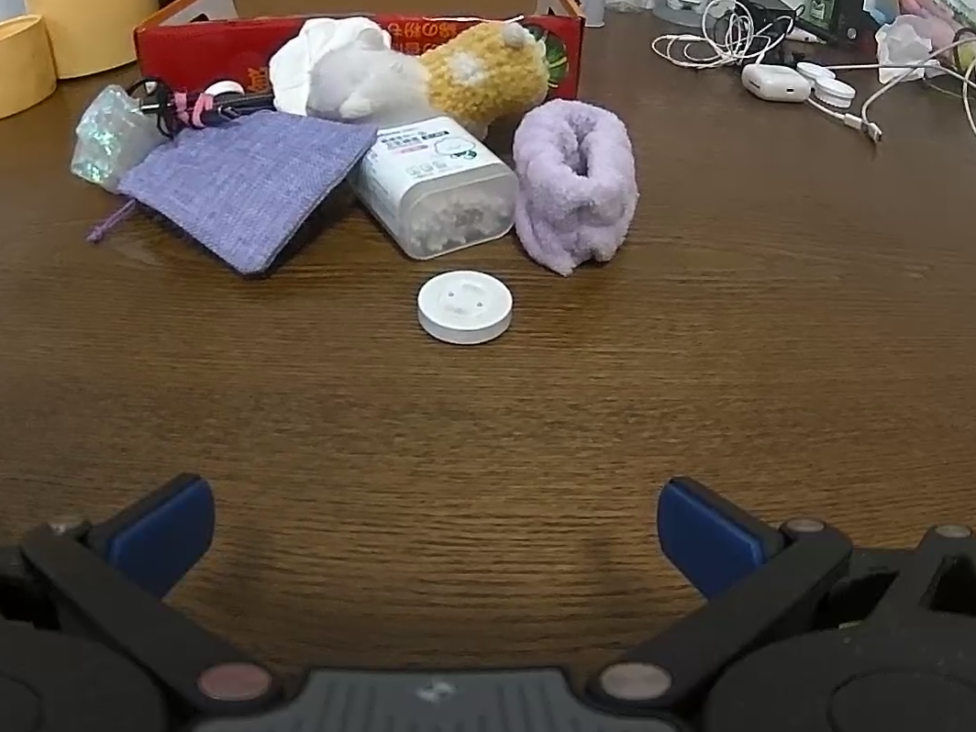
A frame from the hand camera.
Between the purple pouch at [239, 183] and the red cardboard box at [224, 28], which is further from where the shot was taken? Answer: red cardboard box
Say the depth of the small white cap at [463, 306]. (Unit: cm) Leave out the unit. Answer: 28.8
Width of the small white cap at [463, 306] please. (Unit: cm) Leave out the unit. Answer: 4.0
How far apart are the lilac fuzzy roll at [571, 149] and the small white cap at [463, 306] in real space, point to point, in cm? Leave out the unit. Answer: 9.8
